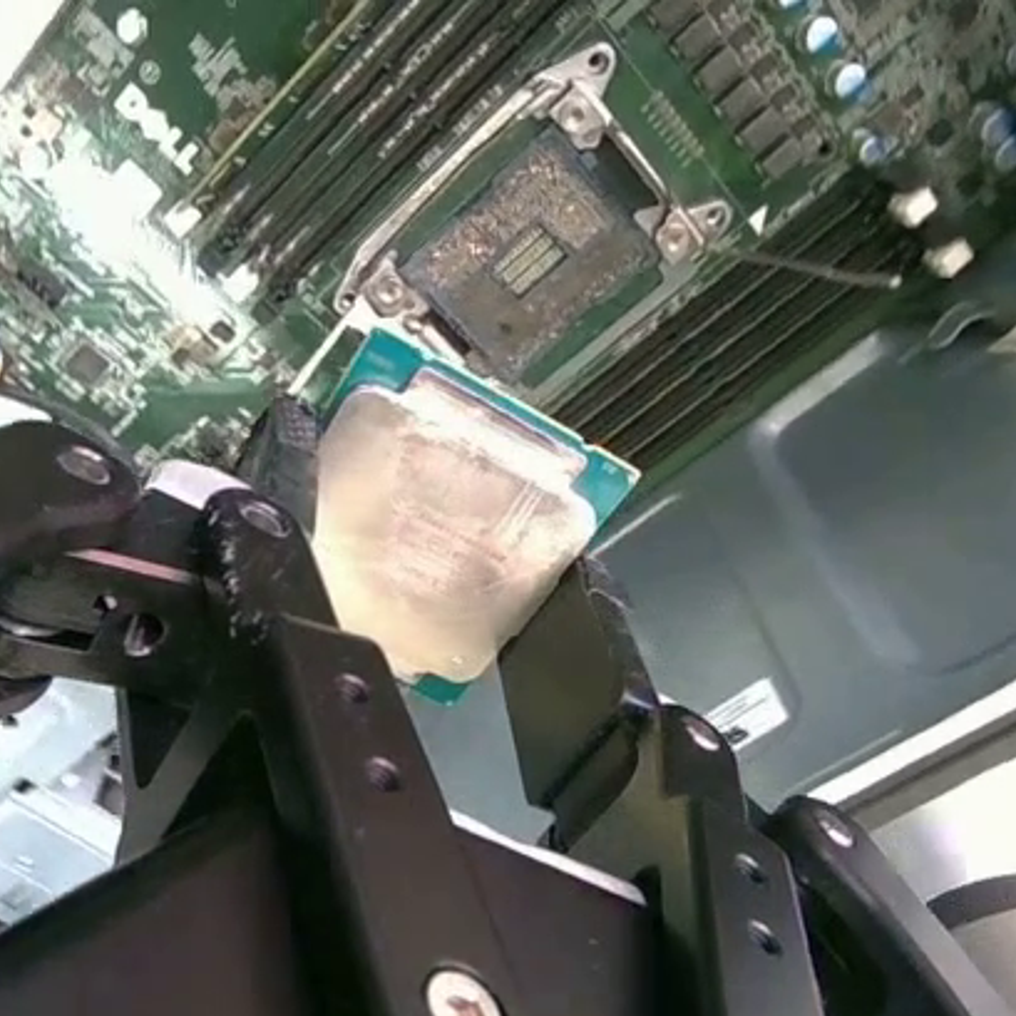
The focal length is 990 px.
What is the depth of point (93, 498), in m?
0.100
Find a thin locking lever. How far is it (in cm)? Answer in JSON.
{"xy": [793, 262], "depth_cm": 28.9}
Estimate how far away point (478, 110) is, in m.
0.267
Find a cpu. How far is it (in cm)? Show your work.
Position in the image: (445, 532)
Edge pixels: (319, 454), (547, 591)
Apparent span = √((547 − 319)² + (591 − 454)²) = 266 px
Physical span ≈ 4.0 cm
Depth = focal length × physical span / apparent span = 990 × 4.0 / 266 = 14.9 cm
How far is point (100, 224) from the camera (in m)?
0.288
